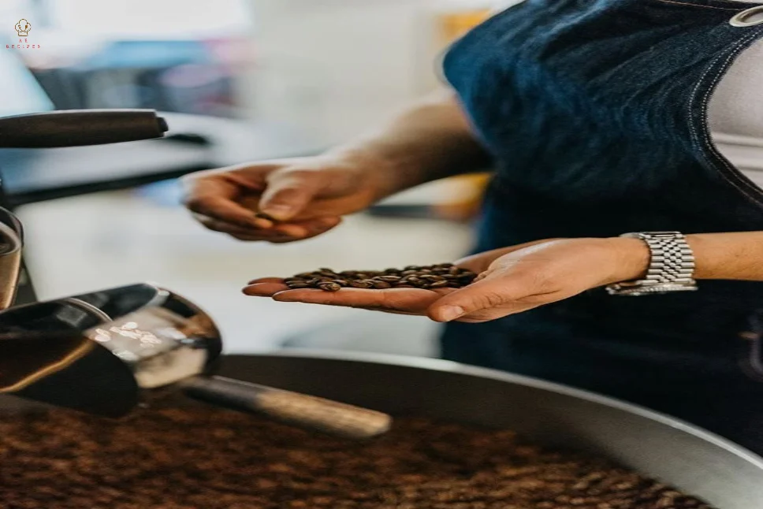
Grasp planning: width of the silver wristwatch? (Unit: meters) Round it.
Roughly 0.04 m
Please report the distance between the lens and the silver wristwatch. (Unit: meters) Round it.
Roughly 0.59 m
